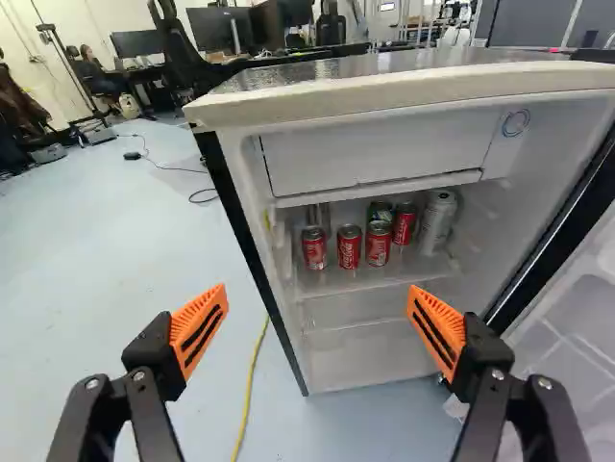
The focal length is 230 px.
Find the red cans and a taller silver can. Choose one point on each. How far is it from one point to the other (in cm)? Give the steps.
Red cans: at (348, 246), depth ≈ 51.3 cm
Taller silver can: at (438, 222), depth ≈ 51.4 cm
Gap in the image plane ≈ 21.0 cm
Depth gap = 51.4 − 51.3 = 0.1 cm
Straight-line distance = √(gap in the image plane² + depth gap²) = √(21.0² + 0.1²) = 21.0 cm
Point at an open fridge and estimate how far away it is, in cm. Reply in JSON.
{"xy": [400, 101], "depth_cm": 20.3}
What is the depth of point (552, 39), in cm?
210.9
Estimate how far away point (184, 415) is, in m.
0.686
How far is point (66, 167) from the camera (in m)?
2.668
